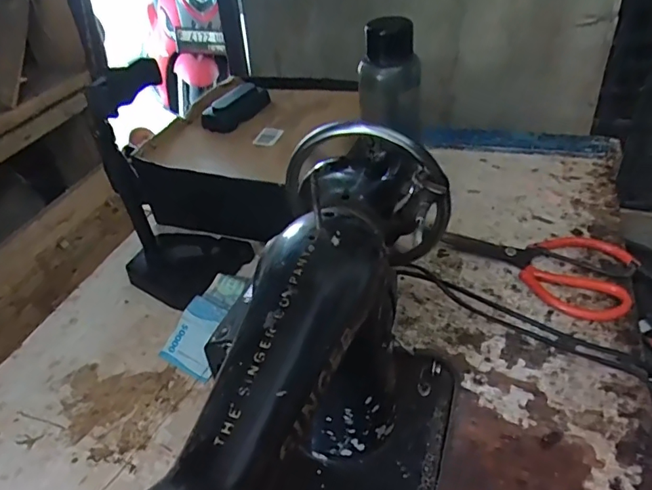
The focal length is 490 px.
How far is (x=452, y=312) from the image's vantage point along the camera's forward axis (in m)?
0.481

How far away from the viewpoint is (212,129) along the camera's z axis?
654 mm

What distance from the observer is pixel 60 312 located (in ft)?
1.737

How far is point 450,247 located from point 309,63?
1.561 ft

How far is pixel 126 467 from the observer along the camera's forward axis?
389 millimetres

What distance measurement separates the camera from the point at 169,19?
2.120m

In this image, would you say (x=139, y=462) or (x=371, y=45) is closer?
(x=139, y=462)

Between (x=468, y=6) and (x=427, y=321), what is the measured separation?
1.555 feet

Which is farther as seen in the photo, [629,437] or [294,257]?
[629,437]

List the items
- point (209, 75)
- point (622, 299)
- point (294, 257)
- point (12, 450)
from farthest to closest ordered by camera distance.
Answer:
point (209, 75) → point (622, 299) → point (12, 450) → point (294, 257)

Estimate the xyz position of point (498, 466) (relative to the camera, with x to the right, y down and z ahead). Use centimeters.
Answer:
(12.8, 16.5, 36.3)

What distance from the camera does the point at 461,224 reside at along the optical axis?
1.927 ft

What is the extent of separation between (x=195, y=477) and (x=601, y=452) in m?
0.308

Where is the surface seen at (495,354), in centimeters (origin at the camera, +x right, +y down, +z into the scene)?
(15.3, 9.8, 43.9)

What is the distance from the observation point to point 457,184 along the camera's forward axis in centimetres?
64.8

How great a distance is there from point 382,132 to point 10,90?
514 millimetres

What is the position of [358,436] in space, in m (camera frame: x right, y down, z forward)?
(0.025, 0.145, 0.369)

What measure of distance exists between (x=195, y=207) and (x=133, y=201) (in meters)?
0.089

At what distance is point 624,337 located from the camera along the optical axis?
44.2 cm

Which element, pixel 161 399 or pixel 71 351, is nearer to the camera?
pixel 161 399

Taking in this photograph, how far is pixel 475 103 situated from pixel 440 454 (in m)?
0.653

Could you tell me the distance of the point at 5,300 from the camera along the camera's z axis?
623mm

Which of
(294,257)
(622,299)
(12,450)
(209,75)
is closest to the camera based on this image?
(294,257)
